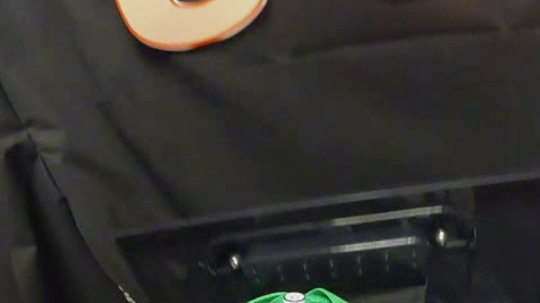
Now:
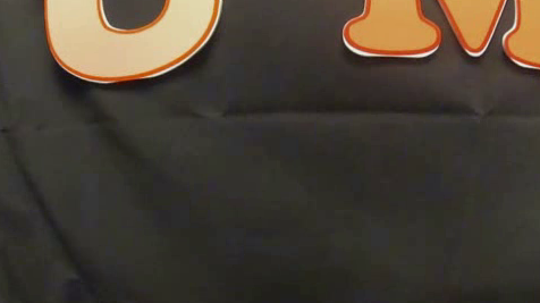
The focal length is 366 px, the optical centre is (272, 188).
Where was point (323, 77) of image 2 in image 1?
[367, 17]
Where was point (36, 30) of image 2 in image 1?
[110, 17]
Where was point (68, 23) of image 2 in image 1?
[140, 6]
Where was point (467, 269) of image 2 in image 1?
[522, 169]
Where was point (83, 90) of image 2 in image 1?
[166, 58]
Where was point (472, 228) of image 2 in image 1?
[518, 131]
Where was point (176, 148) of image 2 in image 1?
[259, 90]
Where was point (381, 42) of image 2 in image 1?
out of view
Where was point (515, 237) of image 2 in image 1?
out of view
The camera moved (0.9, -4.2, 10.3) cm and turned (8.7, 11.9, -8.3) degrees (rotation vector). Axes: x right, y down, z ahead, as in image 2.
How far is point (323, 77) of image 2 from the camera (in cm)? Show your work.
Match in image 1: (367, 17)
Lens distortion: too large to triangulate
Depth by eye ~ 42.4 cm
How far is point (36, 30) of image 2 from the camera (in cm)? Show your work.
Match in image 1: (110, 17)
Lens distortion: too large to triangulate
Depth by eye ~ 43.3 cm
